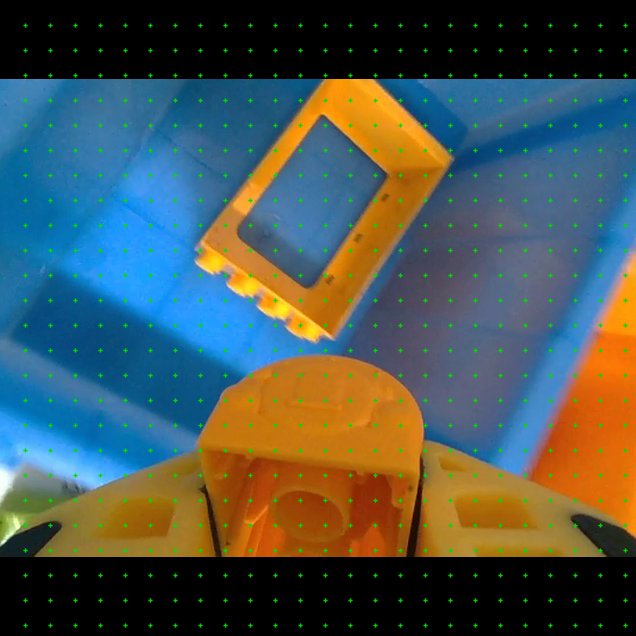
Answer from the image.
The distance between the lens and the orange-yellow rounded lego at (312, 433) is 3 in.
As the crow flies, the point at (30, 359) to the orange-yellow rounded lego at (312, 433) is 6 in.
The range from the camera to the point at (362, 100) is 7 in.
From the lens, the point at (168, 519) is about 3 in away.
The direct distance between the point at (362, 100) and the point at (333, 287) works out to 3 in.
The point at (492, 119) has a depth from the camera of 9 in.
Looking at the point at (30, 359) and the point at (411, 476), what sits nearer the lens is the point at (411, 476).
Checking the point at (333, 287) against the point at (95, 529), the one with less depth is the point at (95, 529).
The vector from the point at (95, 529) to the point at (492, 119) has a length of 9 in.
